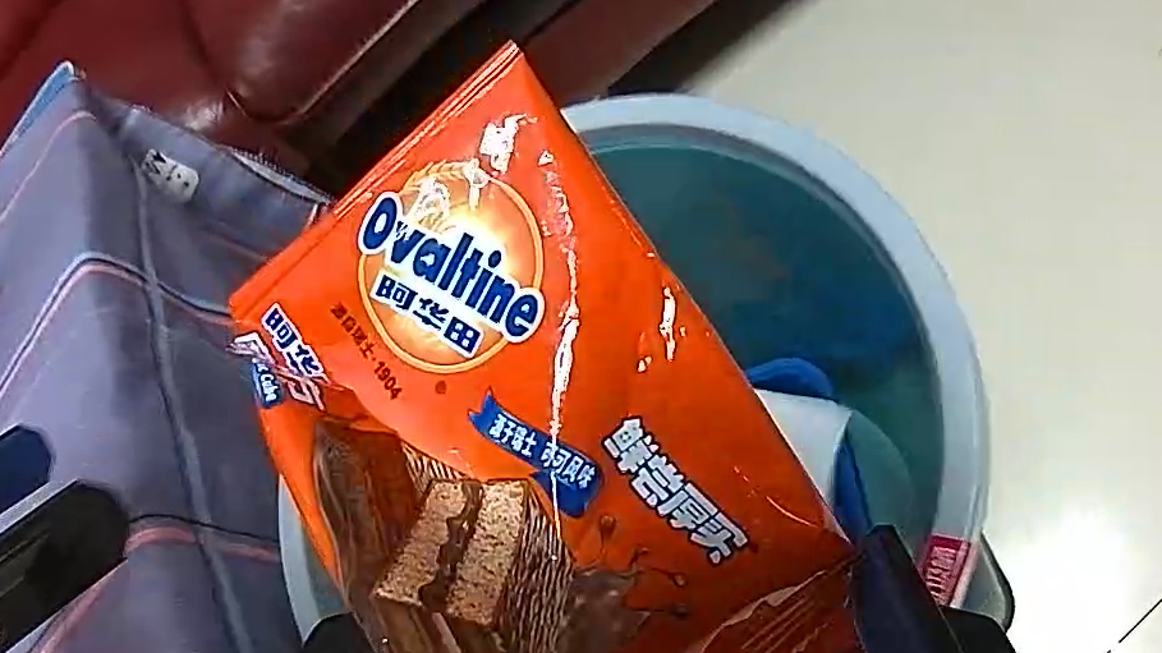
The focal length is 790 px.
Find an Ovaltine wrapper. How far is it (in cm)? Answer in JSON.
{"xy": [531, 421], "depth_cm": 10.4}
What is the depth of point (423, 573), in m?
0.09
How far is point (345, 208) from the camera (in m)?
0.12
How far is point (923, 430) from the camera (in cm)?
19.9
